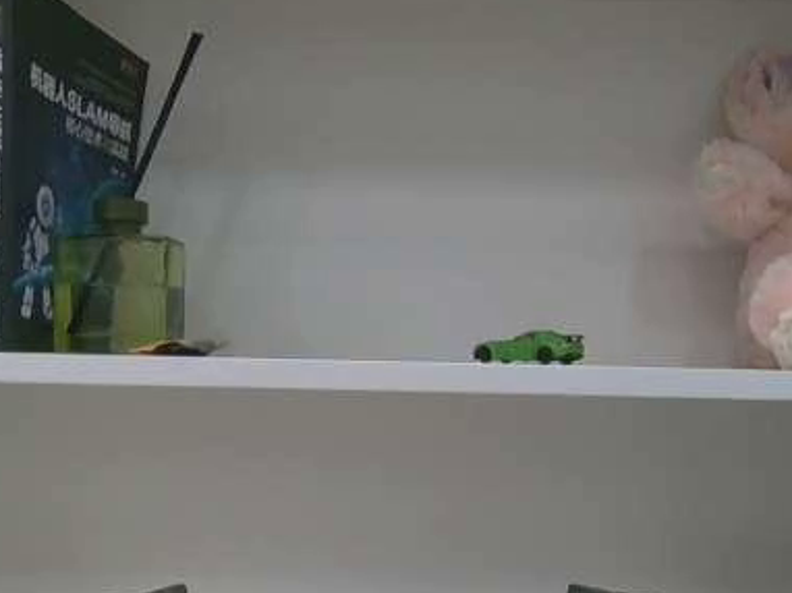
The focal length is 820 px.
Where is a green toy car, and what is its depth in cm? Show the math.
Position in the image: (529, 347)
Edges: (475, 346), (583, 346)
Apparent size = 583 - 475 = 108 px
Physical size: about 7.9 cm
Depth = focal length * physical size / apparent size = 820 * 7.9 / 108 = 60.0 cm
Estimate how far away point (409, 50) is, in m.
0.721
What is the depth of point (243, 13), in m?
0.720
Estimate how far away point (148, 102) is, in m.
0.728
